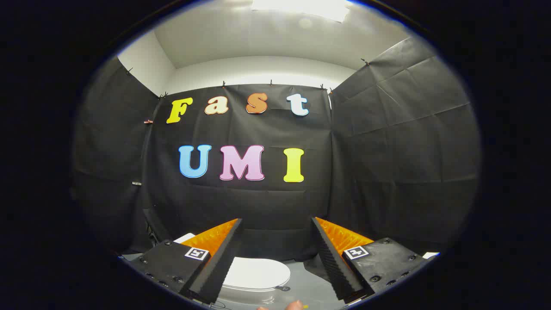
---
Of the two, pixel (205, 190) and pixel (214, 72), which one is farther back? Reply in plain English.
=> Between pixel (205, 190) and pixel (214, 72), the more distant from the lens is pixel (214, 72).
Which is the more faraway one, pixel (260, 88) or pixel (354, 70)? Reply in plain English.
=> Measured from the camera, the farther of pixel (260, 88) and pixel (354, 70) is pixel (354, 70).
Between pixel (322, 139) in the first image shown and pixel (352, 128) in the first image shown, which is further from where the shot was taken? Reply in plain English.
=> As for pixel (352, 128) in the first image shown and pixel (322, 139) in the first image shown, the farther away is pixel (322, 139) in the first image shown.
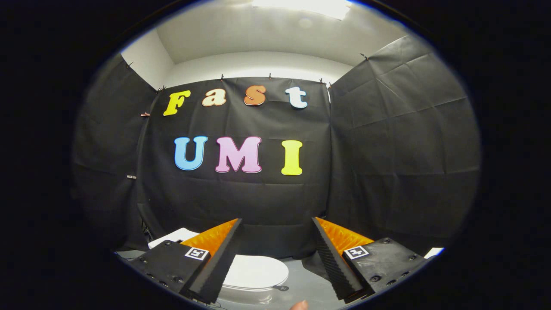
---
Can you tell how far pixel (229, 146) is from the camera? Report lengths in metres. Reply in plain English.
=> Seen from the camera, pixel (229, 146) lies at a depth of 1.08 metres.
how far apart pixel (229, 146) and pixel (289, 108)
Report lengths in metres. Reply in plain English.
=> As the crow flies, pixel (229, 146) to pixel (289, 108) is 0.66 metres.
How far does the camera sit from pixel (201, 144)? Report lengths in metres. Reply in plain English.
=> From the viewpoint of this photo, pixel (201, 144) is 1.05 metres away.
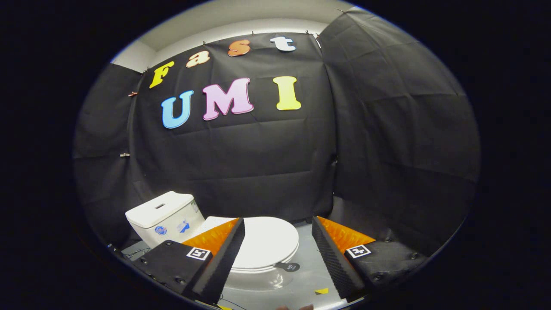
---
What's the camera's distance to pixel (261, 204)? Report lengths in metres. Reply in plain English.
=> From the viewpoint of this photo, pixel (261, 204) is 1.03 metres away.
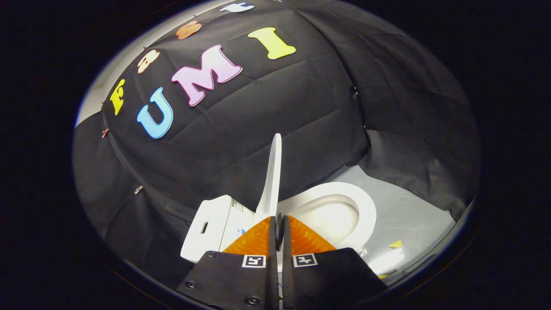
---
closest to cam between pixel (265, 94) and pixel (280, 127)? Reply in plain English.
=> Pixel (265, 94) and pixel (280, 127) differ in depth, and the closer of them is pixel (265, 94).
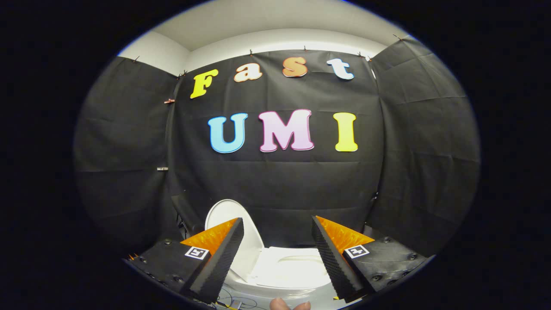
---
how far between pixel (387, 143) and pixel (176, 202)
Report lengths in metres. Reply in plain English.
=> Pixel (387, 143) and pixel (176, 202) sit about 2.02 metres from each other.
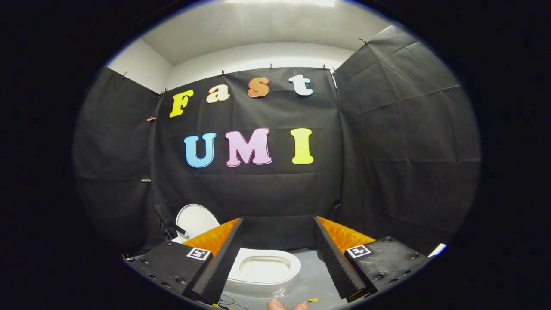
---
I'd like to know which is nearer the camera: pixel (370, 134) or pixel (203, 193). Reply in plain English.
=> For pixel (370, 134) versus pixel (203, 193), closer to the camera is pixel (370, 134).
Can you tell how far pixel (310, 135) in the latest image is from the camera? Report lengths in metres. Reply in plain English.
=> Looking through the camera, pixel (310, 135) in the latest image is about 1.10 metres away.
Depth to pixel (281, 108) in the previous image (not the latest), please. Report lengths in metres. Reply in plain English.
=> Measured from the camera, pixel (281, 108) in the previous image (not the latest) is 0.96 metres away.
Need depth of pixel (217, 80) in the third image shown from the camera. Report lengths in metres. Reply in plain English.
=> Pixel (217, 80) in the third image shown sits 0.85 metres from the camera.
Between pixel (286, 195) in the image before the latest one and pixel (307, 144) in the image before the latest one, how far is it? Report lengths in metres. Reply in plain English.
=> A string stretched from pixel (307, 144) in the image before the latest one to pixel (286, 195) in the image before the latest one would measure 0.45 metres.
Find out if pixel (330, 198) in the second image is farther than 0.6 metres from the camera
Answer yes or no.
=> yes
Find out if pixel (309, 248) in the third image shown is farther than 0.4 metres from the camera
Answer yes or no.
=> yes
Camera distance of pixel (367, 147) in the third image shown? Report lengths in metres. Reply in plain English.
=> The scene depth at pixel (367, 147) in the third image shown is 0.71 metres.
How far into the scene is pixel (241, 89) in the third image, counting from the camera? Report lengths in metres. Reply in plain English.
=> The camera is separated from pixel (241, 89) in the third image by 0.88 metres.
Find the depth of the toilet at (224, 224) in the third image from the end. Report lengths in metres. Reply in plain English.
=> The scene depth at the toilet at (224, 224) in the third image from the end is 0.44 metres.
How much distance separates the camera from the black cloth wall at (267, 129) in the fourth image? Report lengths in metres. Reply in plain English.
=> The camera is separated from the black cloth wall at (267, 129) in the fourth image by 0.83 metres.
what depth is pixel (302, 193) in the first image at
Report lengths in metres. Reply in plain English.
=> Measured from the camera, pixel (302, 193) in the first image is 1.13 metres away.
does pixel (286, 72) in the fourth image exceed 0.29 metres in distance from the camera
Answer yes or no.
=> yes
